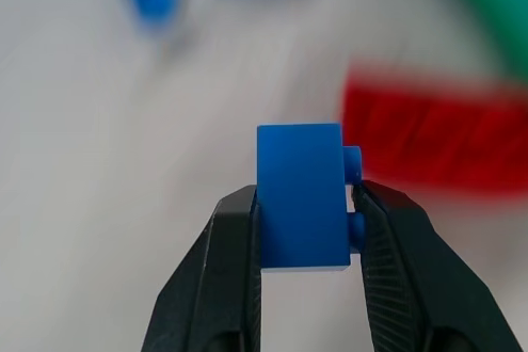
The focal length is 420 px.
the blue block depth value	9.0 cm.
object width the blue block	1.9 cm.
